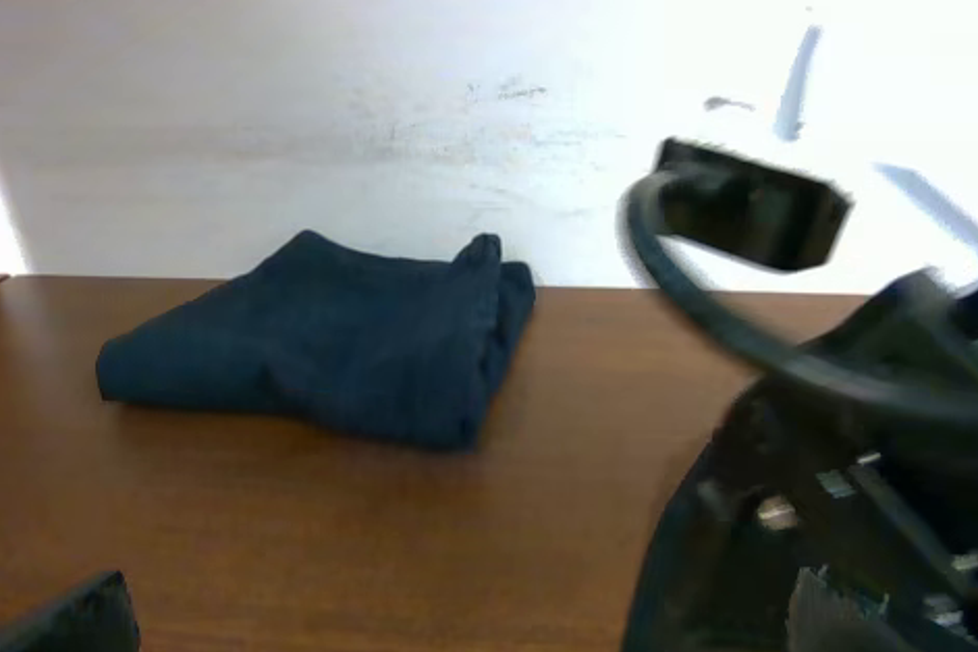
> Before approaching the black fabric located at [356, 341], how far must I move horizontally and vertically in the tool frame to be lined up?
Left by 78 millimetres, down by 122 millimetres
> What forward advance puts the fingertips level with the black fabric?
363 millimetres
